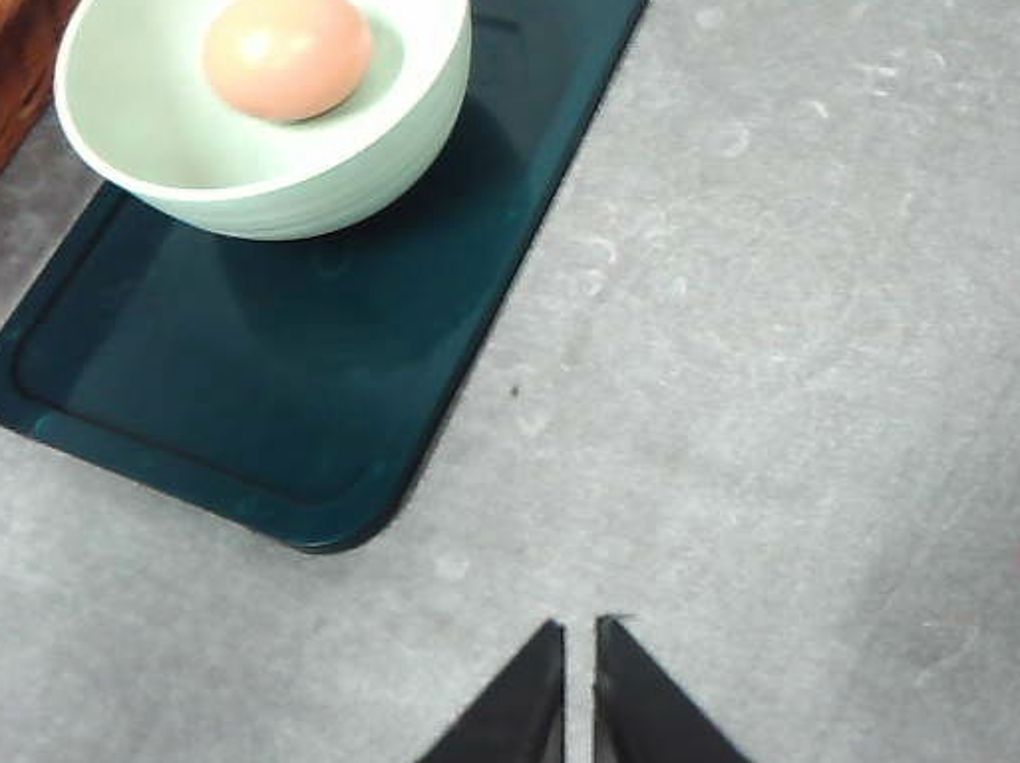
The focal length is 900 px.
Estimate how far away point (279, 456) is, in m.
0.286
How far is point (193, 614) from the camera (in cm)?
27.5
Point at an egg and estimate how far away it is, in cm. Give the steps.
Location: (285, 50)
Edges: (201, 52), (372, 52)
Span in the image = 372 - 201 = 171 px
Actual span ≈ 5.8 cm
Depth = focal length × actual span / span in the image = 900 × 5.8 / 171 = 30.5 cm
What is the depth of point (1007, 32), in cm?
31.3
